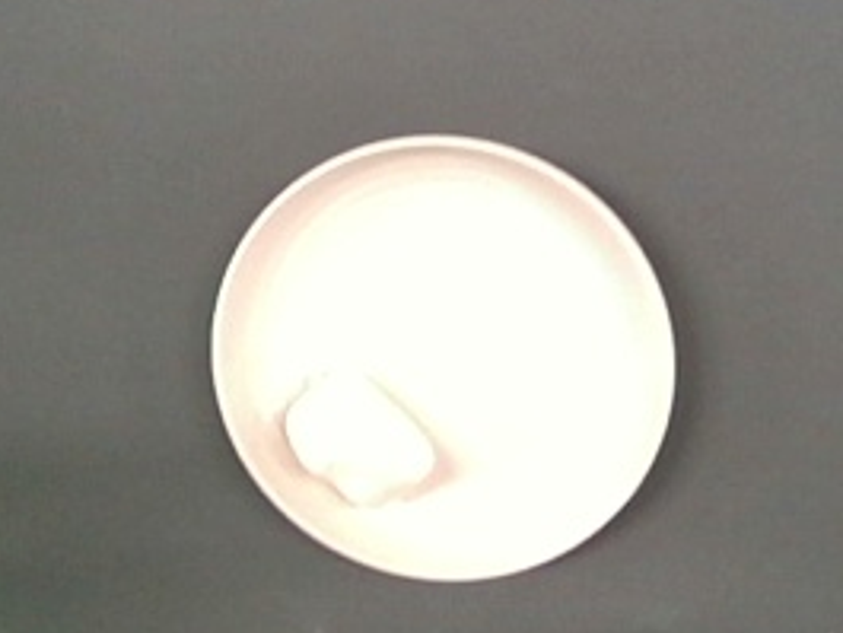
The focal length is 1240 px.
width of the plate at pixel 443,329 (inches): 7.7
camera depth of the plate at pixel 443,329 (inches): 21.2
